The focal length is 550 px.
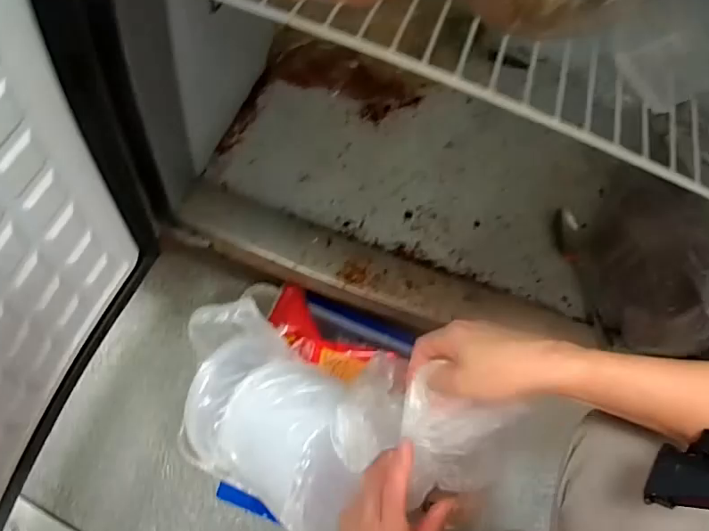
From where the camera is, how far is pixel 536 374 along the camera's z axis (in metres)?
0.349

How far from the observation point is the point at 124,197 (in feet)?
1.557

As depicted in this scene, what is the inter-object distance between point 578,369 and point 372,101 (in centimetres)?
46.8

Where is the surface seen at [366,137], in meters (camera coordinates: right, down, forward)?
(0.012, -0.158, 0.667)

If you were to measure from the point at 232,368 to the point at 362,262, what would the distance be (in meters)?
0.180

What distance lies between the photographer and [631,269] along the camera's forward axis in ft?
1.846

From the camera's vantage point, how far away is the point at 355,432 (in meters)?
0.481

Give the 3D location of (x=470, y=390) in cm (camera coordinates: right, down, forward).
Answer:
(8.1, 9.1, 38.2)

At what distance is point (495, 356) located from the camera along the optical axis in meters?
0.363

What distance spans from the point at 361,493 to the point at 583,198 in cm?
47.5

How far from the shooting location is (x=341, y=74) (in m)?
0.678

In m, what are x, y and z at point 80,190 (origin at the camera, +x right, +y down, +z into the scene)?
(-0.222, -0.053, 0.396)

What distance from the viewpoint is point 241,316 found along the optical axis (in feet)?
1.969

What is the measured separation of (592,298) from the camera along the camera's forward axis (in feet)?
1.995

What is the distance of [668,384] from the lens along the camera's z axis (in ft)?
0.974
